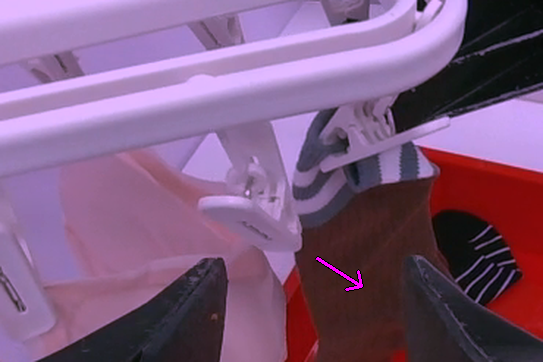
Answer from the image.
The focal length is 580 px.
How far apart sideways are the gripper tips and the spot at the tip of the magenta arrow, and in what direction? 2.5 cm to the right
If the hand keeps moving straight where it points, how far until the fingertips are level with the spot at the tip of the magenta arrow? Approx. 6.7 cm
